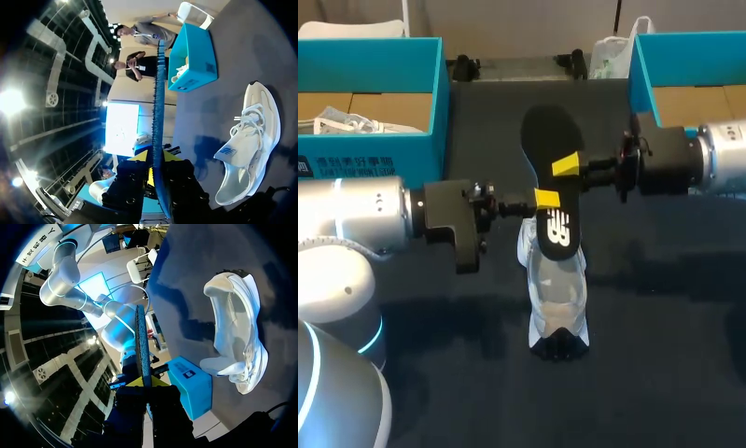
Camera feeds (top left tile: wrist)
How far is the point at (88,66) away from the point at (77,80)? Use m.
It's about 0.97 m.
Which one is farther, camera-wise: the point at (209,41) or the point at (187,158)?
Looks like the point at (187,158).
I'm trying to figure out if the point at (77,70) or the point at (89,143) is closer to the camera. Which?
Should be the point at (77,70).
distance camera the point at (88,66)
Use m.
The depth is 3.77 m.
